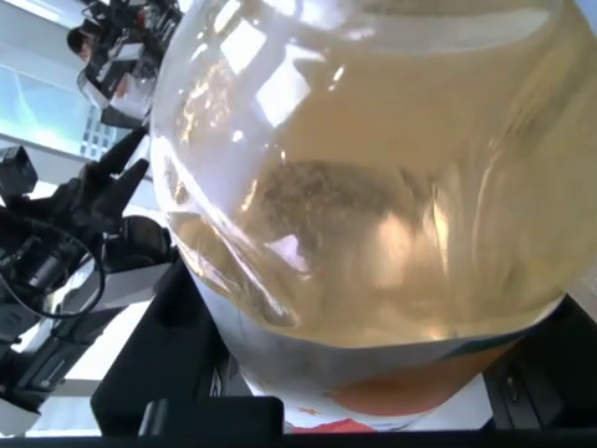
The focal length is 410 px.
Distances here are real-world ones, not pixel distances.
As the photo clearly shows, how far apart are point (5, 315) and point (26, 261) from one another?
8.2cm

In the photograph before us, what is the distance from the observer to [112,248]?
1.617 feet

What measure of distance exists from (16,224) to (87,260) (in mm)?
83

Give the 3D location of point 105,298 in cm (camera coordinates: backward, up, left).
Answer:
(-49.0, -8.9, 23.2)

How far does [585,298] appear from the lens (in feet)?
0.936

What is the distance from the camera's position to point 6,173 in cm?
44.3

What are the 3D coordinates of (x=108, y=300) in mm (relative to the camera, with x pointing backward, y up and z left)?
(-492, -92, 228)

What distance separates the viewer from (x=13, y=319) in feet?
1.628

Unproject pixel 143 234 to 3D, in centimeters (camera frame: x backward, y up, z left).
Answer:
(-51.2, -1.3, 19.4)

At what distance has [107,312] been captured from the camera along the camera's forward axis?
0.515 metres

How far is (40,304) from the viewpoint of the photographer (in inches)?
19.07

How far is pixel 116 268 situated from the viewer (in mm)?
493

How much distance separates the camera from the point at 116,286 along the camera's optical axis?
0.492 metres

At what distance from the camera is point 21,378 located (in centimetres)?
54.8
